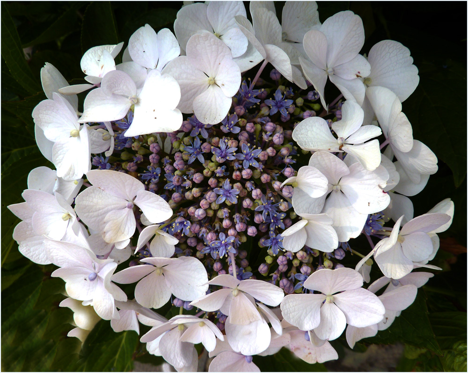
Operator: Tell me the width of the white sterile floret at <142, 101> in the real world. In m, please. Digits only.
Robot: 0.035
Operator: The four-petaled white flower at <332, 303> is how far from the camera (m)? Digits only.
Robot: 0.202
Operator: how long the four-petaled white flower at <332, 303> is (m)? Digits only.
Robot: 0.040
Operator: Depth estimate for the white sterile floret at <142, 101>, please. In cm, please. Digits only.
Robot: 18.3
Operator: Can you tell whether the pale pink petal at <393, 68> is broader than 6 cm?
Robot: No
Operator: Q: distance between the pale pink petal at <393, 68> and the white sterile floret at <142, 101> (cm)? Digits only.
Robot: 11.0
